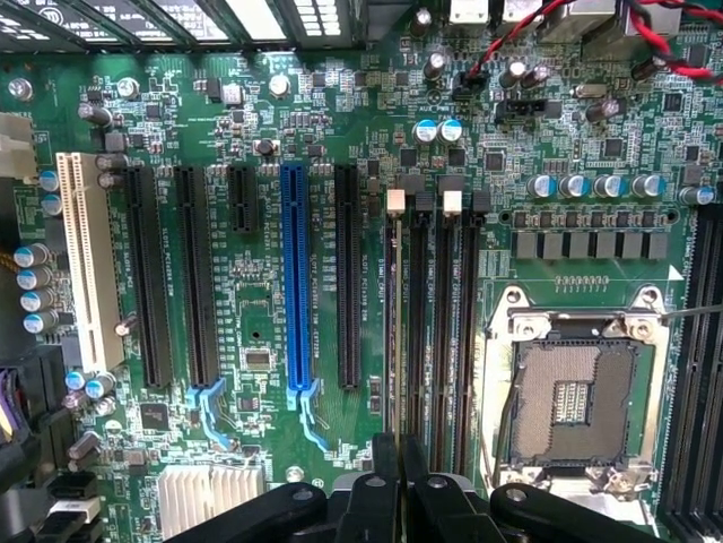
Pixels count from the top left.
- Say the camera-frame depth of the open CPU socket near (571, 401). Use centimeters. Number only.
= 19.1
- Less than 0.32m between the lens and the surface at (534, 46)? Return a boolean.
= True
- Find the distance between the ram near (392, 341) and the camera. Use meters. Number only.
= 0.187
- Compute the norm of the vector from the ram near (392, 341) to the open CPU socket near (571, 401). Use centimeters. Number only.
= 8.2
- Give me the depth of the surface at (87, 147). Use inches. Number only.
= 6.9
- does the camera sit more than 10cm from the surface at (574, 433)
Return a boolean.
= True
